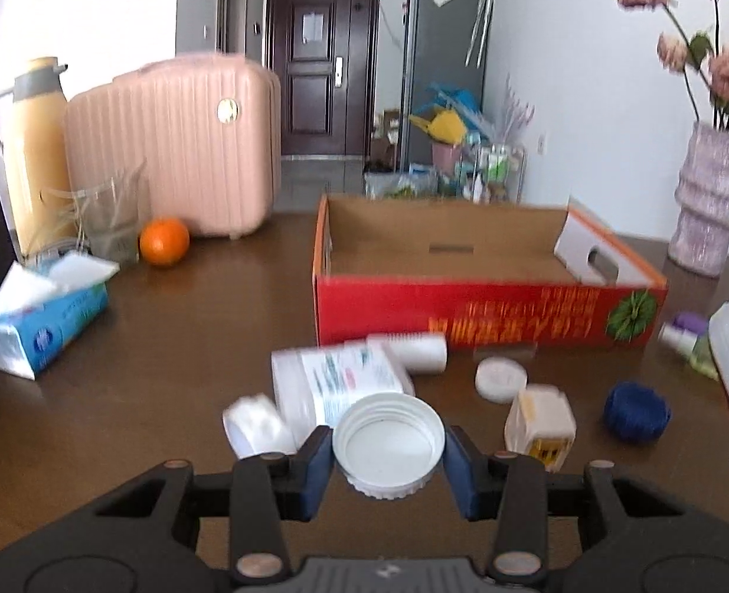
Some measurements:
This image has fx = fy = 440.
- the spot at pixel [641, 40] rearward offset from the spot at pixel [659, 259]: 36.9 centimeters
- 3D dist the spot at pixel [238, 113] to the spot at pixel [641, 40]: 122.6 centimeters
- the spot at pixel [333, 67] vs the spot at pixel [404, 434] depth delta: 414.9 centimeters
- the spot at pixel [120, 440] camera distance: 26.9 centimeters
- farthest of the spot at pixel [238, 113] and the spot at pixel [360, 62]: the spot at pixel [360, 62]
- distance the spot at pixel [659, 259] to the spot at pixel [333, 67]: 447.3 centimeters
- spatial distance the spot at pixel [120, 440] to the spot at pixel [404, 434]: 23.5 centimeters
